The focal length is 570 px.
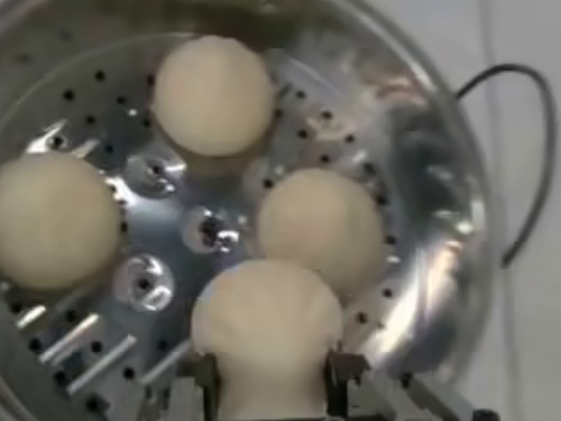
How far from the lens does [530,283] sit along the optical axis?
22.20 inches

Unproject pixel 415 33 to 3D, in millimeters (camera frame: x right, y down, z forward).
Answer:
(146, -193, 643)

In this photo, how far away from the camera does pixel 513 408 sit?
1.688ft

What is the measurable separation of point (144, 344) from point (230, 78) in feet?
0.517

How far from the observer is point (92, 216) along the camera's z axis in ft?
0.934

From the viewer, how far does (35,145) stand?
1.108 feet

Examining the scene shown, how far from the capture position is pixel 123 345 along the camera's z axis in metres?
0.306

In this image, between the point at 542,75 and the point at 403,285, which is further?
the point at 542,75

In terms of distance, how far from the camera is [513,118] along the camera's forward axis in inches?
24.48

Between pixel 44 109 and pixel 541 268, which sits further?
pixel 541 268

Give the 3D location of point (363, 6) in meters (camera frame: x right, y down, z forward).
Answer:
(0.047, -0.119, 0.341)

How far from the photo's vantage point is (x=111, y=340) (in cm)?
30.6

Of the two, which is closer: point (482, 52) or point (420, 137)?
point (420, 137)

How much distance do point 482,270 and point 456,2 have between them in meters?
0.453

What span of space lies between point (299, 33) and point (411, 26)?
0.322 metres

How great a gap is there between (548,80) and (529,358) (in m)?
0.313

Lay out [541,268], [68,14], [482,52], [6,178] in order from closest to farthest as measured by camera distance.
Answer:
[6,178]
[68,14]
[541,268]
[482,52]

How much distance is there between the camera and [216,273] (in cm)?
32.8

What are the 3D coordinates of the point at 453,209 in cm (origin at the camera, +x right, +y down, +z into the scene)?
(9.8, 0.0, 33.3)

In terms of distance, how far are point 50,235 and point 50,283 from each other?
0.102 ft

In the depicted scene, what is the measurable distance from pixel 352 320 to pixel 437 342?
49 mm

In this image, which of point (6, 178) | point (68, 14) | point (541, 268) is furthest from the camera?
point (541, 268)

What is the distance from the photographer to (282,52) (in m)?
0.377
